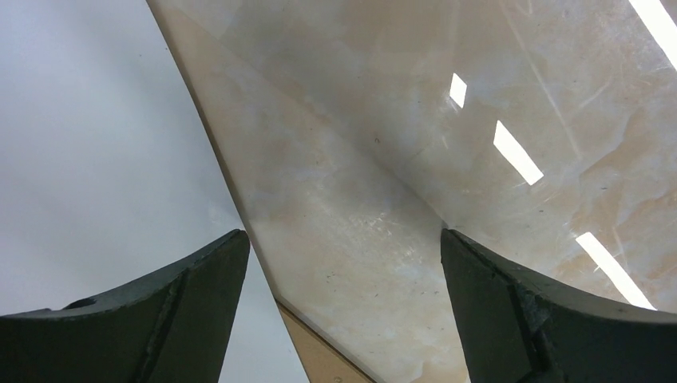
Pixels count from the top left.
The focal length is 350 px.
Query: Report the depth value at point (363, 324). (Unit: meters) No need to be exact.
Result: Roughly 0.18 meters from the viewpoint.
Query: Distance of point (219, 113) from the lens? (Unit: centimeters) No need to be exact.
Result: Estimated at 14 centimeters.
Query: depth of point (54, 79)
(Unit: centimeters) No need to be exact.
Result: Roughly 14 centimeters.
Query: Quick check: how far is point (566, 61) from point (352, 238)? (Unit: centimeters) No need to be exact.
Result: Best guess: 11 centimeters.
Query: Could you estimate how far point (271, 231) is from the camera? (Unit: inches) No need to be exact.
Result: It's roughly 6 inches from the lens.
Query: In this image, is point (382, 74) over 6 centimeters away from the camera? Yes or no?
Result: yes
